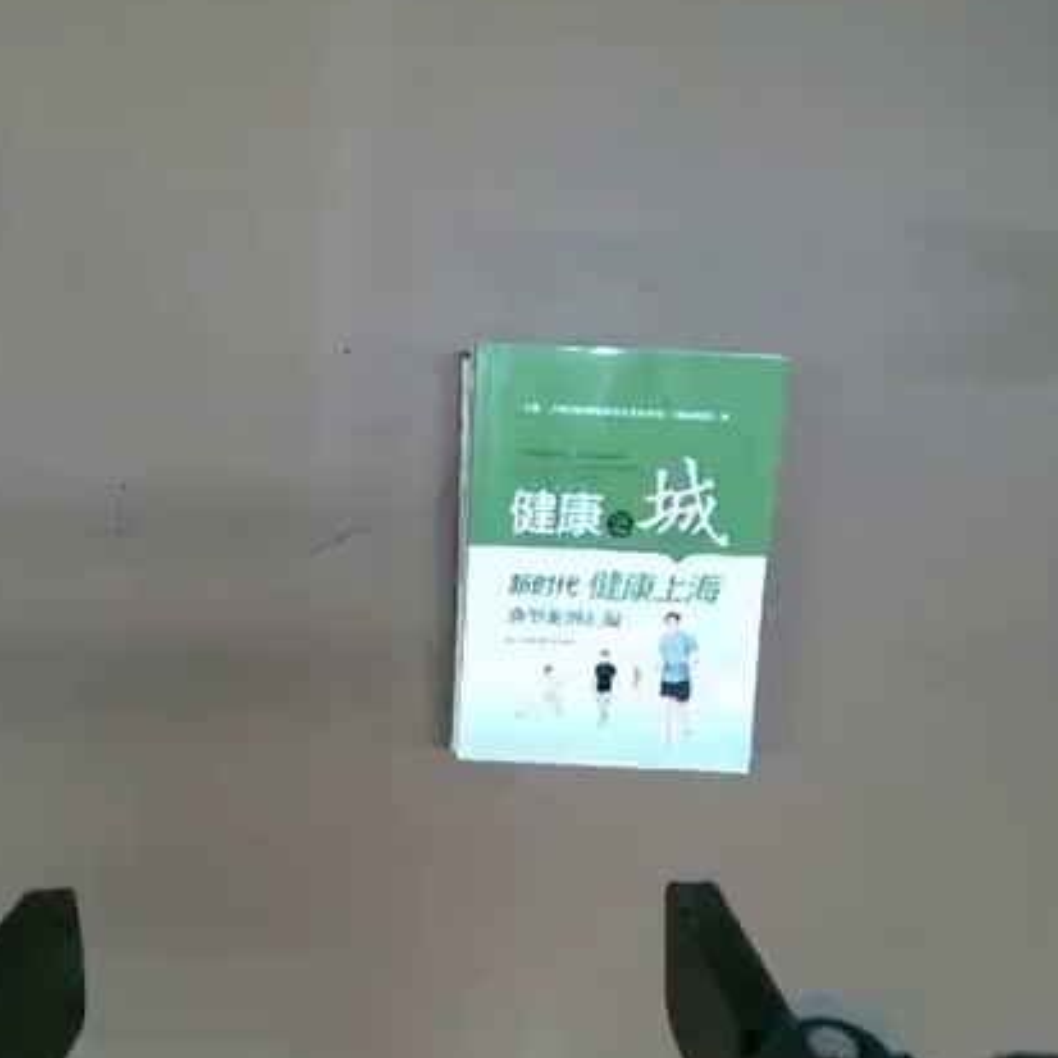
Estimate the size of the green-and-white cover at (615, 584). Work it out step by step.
Physical size ≈ 24.0 cm
Edges: (607, 765), (626, 348)
Apparent size = √((626 − 607)² + (765 − 348)²) = 417 px
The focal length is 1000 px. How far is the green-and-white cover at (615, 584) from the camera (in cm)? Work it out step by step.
Depth = focal length × physical size ÷ apparent size = 1000 × 24.0 ÷ 417 = 57.6 cm
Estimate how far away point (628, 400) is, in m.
0.55
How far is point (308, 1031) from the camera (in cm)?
64.1
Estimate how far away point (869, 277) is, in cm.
58.7
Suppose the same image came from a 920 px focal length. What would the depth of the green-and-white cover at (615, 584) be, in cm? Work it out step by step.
Depth = focal length × physical size ÷ apparent size = 920 × 24.0 ÷ 417 = 52.9 cm
